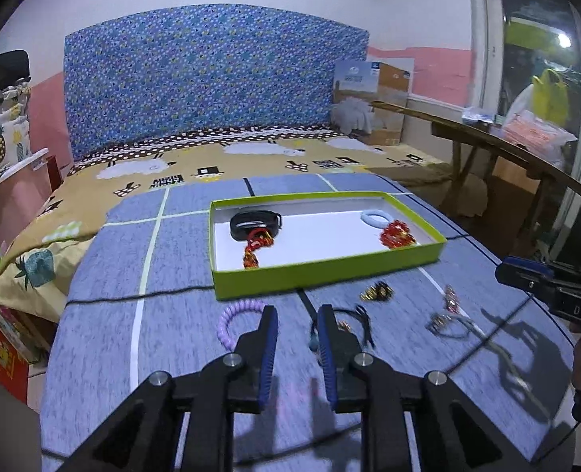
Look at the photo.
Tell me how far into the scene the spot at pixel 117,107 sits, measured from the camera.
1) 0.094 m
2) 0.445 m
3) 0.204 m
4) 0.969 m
4
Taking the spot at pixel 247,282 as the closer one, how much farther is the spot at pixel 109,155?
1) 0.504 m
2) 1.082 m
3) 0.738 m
3
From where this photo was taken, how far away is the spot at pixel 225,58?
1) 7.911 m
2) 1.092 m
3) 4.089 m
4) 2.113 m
2
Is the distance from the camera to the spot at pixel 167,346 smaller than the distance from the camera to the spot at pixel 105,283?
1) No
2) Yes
2
